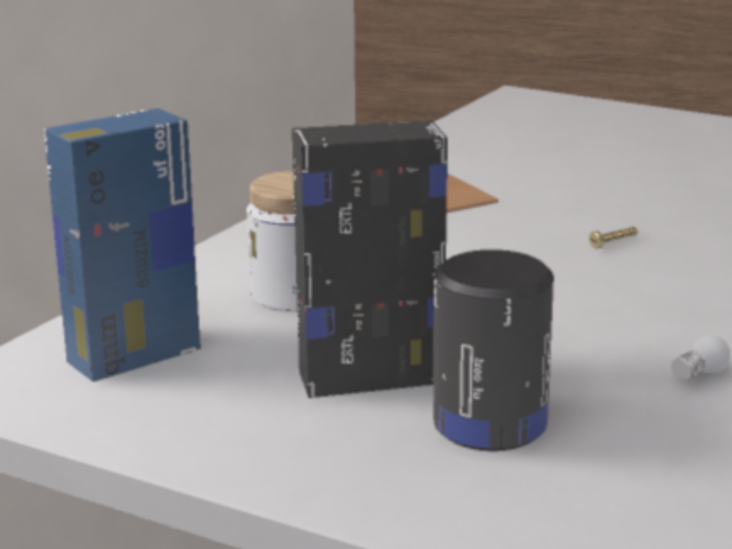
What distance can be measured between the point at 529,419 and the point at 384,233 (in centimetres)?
15.3

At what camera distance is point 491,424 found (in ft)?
2.762

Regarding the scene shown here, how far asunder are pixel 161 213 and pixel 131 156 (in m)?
0.048

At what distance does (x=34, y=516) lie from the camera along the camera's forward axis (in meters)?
1.425

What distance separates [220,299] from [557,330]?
0.865 feet

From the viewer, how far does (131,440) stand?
0.876m

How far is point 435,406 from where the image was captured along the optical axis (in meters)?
0.869

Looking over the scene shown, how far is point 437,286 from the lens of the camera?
0.837m

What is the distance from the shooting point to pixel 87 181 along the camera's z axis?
2.955 ft

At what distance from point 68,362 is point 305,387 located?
17.2 cm

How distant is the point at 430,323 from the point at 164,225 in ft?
0.634

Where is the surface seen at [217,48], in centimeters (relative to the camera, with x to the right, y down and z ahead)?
(-16.5, -25.3, 154.1)

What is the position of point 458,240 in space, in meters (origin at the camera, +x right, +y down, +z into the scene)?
(0.081, -0.029, 1.194)

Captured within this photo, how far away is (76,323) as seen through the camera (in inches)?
37.30

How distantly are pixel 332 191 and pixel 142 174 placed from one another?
0.138 m

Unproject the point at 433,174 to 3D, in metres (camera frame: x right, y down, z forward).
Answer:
(0.043, -0.064, 0.880)

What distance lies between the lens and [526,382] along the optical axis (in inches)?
32.93

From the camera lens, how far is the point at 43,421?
901mm
